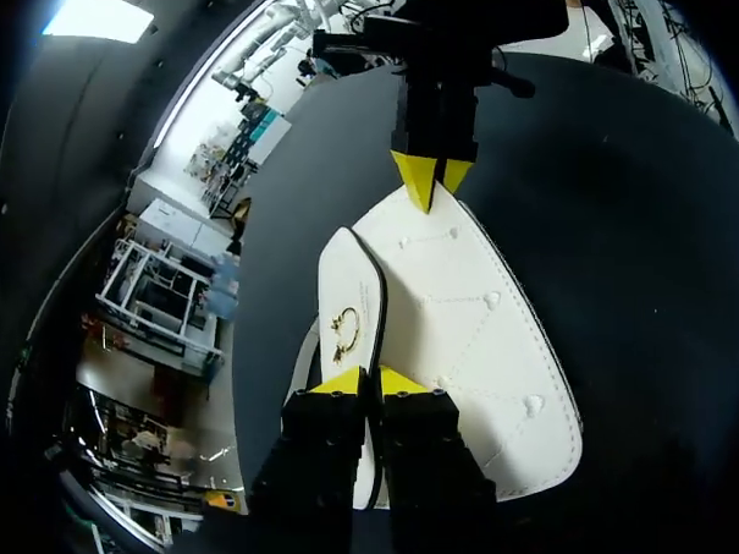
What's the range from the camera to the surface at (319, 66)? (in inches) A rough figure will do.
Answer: Its depth is about 138in.
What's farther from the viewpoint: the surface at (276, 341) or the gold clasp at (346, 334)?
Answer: The surface at (276, 341) is the farther one.
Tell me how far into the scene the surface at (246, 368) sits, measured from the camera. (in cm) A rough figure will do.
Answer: 37cm from the camera.
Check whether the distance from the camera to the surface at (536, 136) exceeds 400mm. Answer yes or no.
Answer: no
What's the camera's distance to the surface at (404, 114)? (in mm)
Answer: The surface at (404, 114) sits about 136mm away.
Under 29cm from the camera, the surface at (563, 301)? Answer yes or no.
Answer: yes
